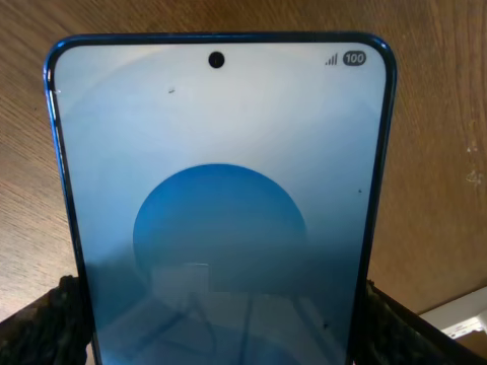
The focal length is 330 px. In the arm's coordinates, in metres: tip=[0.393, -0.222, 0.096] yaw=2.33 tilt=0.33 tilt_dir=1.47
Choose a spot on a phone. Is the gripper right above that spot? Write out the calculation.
Phone: pixel (220, 128)
Going straight down, the gripper lands at: (225, 299)
Error right in the picture ≈ 0.001 m
Error up in the picture ≈ 0.051 m
Picture right, in the arm's axes = (cos(yaw), sin(yaw)) = (cos(2.33), sin(2.33)) = (-0.688, 0.725)
Picture up, in the arm's axes = (-sin(yaw), cos(yaw)) = (-0.725, -0.688)
Move = error right * picture right + error up * picture up = 0.001 * (-0.688, 0.725) + 0.051 * (-0.725, -0.688) = (-0.038, -0.034) m
Goal = tip + move = (0.393, -0.222) + (-0.038, -0.034) = (0.355, -0.256) m
Distance to move = sqrt((-0.038)^2 + (-0.034)^2) = 0.051 m
Lined up (within 0.02 m)? 0.051 >= 0.02, so no
